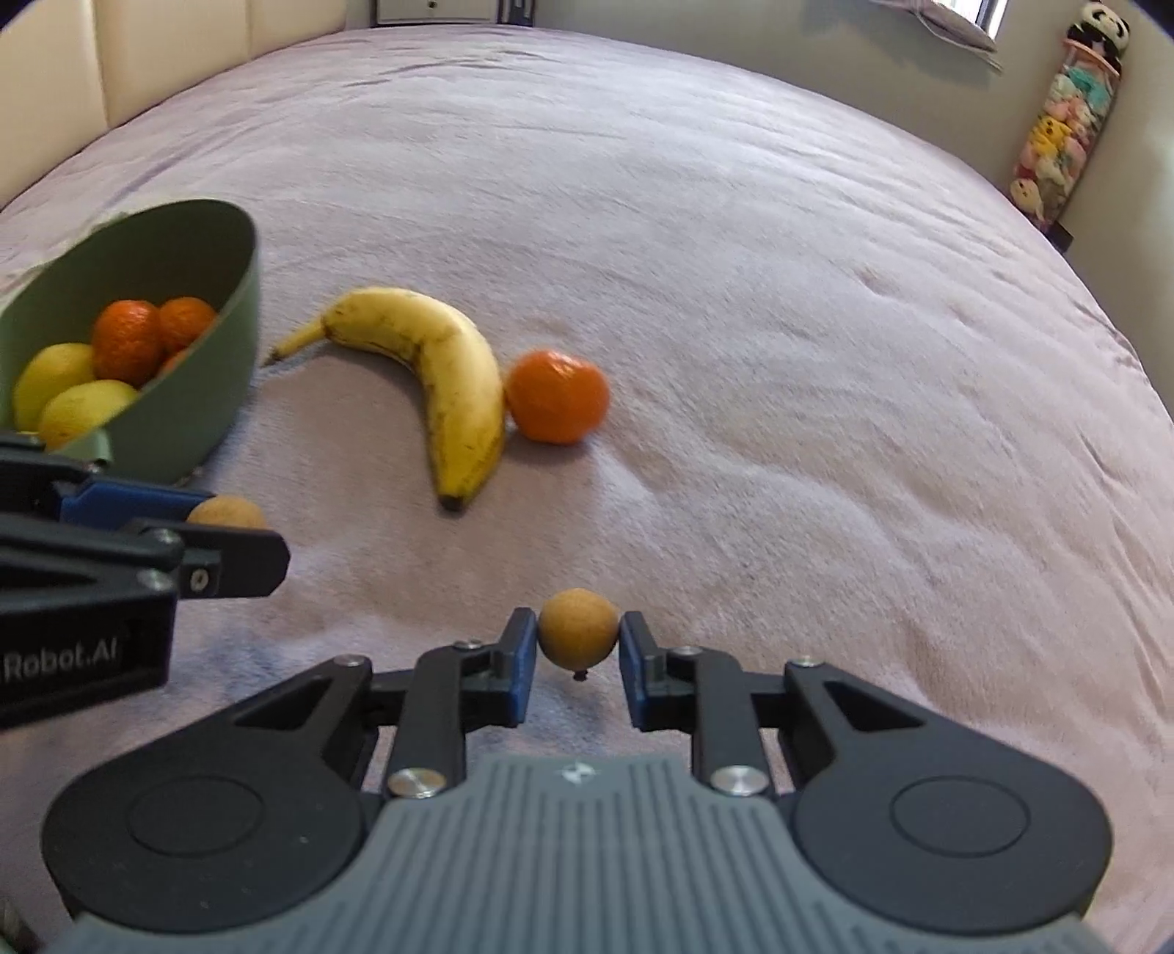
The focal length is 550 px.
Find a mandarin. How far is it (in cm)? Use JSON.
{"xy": [556, 395], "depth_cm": 23.4}
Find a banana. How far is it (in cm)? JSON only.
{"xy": [405, 326], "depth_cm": 25.5}
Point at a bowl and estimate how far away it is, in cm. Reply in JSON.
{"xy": [197, 246], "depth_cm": 23.9}
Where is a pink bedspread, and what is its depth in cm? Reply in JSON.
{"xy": [882, 445], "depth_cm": 27.8}
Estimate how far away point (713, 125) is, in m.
0.618
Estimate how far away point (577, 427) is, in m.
0.240
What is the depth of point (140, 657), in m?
0.065
